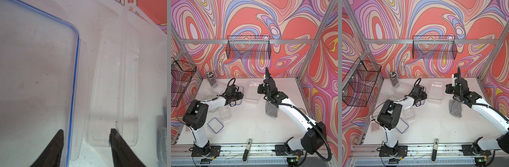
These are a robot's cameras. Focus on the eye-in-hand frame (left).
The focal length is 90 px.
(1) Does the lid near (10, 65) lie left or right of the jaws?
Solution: left
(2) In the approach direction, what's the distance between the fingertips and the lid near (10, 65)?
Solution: 0.061 m
